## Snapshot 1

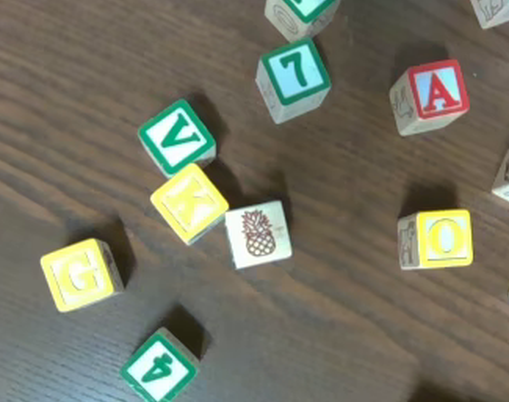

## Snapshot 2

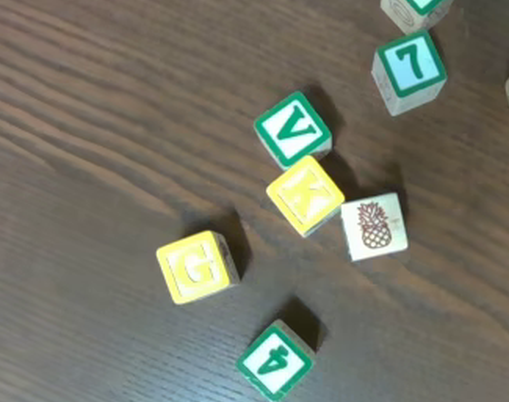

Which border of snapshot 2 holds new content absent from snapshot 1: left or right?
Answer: left
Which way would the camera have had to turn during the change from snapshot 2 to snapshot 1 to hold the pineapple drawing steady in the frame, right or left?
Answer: left
